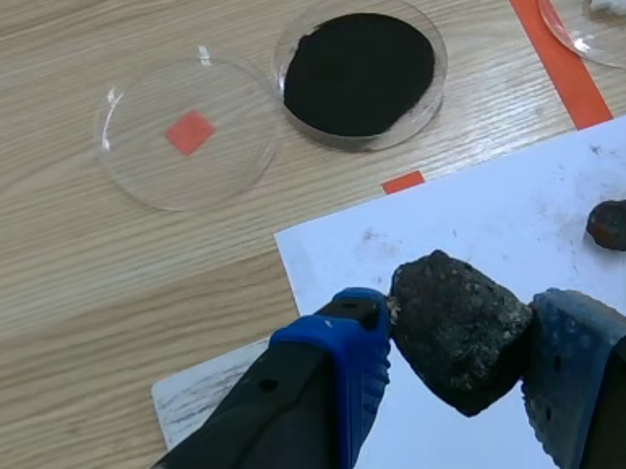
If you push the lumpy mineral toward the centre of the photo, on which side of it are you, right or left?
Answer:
Right.
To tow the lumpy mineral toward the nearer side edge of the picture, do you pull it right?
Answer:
Yes.
